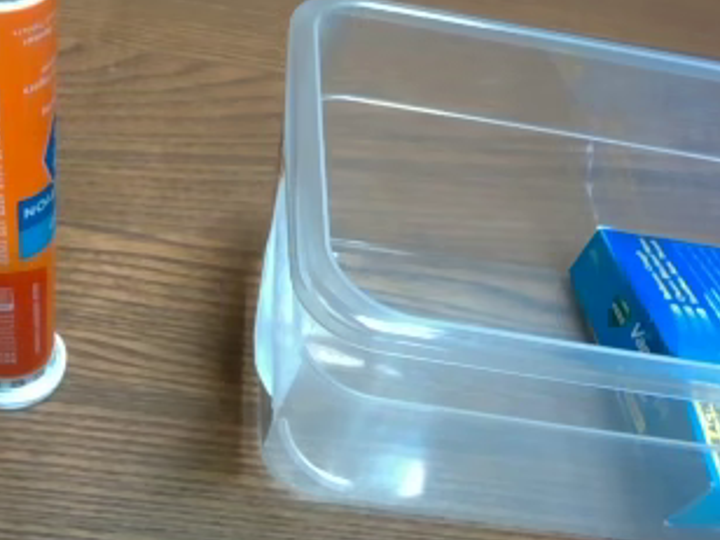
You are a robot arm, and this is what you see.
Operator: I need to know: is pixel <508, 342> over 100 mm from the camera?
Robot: yes
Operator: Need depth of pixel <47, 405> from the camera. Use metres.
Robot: 0.22 m
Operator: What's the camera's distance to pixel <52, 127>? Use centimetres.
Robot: 16 cm
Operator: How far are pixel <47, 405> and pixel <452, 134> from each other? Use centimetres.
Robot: 16 cm
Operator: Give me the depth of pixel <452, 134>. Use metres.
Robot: 0.27 m
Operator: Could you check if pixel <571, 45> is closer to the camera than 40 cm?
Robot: yes
